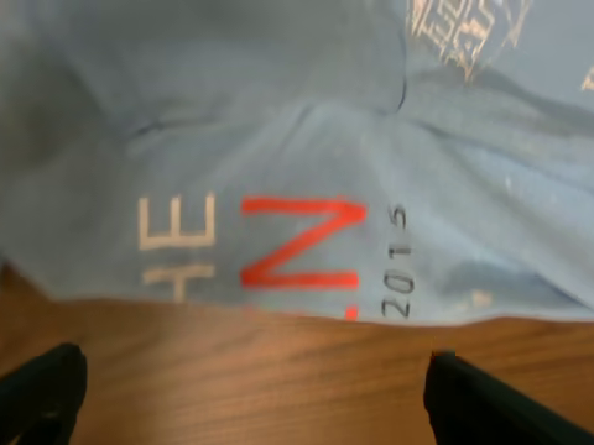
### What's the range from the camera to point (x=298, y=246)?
191 millimeters

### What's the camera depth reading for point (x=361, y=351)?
226 millimeters

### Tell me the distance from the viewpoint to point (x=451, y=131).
187 millimeters

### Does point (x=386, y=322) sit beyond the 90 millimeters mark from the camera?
yes

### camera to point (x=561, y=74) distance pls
189 millimeters

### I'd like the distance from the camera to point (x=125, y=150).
156 millimeters

